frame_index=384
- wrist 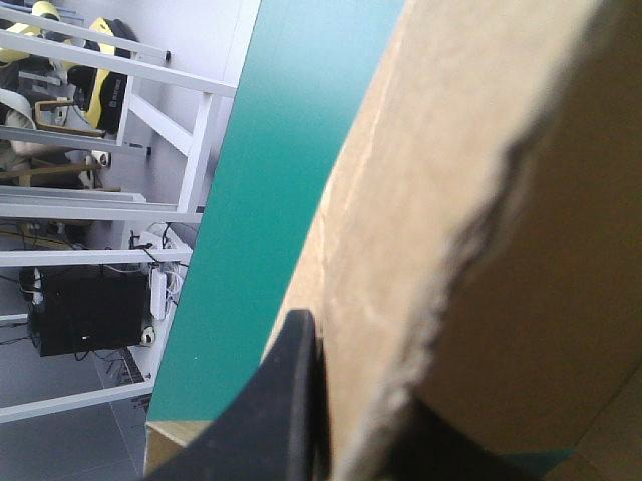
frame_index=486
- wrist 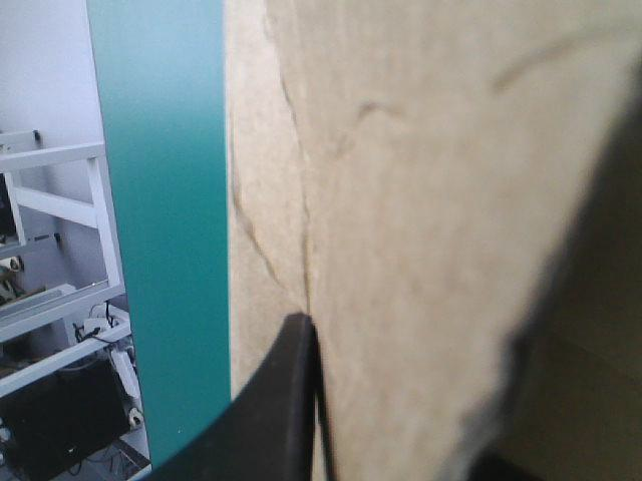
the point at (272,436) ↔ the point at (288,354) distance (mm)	25
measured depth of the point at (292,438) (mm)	68
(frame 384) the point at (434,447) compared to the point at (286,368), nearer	point at (434,447)
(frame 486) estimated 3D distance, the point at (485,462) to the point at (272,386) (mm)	35
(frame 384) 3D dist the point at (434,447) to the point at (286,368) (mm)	31
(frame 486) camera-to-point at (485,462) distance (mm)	61
